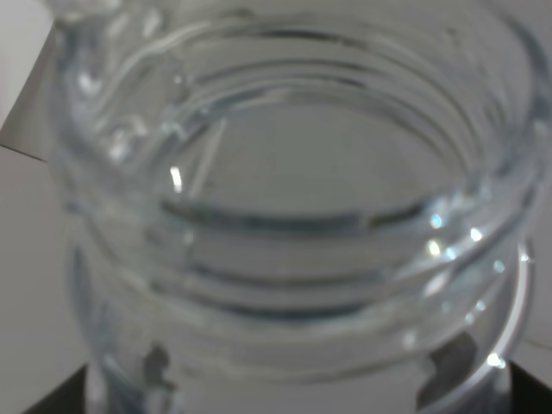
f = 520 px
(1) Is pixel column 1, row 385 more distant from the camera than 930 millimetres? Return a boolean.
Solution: False
